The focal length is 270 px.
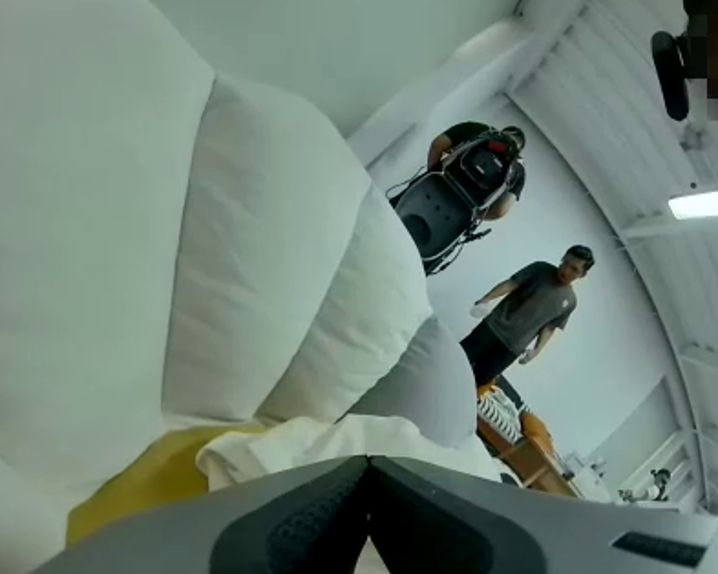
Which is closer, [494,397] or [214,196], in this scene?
[214,196]

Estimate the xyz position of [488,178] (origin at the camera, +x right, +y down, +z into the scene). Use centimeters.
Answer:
(69.9, -60.9, 139.8)

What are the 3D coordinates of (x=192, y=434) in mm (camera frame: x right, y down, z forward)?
(-171, 145, 232)

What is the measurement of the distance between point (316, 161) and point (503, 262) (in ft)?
9.943

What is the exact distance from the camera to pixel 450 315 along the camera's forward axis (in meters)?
2.946

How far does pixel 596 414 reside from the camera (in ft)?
9.168

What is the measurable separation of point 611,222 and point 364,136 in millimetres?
3050

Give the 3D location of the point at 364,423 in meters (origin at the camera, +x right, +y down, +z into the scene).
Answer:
(0.005, 0.142, 0.266)

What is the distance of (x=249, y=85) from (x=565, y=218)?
11.835ft

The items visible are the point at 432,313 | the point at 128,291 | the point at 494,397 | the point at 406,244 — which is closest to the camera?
the point at 128,291

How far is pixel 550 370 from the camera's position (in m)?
2.848

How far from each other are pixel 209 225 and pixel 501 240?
3.168 metres

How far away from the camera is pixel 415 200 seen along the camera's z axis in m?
1.438

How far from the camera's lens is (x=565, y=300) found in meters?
2.028

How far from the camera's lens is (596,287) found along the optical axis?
2750mm

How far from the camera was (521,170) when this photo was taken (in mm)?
1406

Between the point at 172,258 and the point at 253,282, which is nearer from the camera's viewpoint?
the point at 172,258

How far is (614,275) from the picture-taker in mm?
2715

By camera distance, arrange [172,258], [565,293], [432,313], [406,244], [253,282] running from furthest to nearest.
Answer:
[565,293] > [432,313] > [406,244] > [253,282] > [172,258]

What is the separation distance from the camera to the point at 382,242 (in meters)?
0.430

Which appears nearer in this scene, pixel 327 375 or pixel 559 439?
pixel 327 375

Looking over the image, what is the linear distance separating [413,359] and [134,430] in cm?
41.0

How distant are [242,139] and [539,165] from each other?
11.782 ft
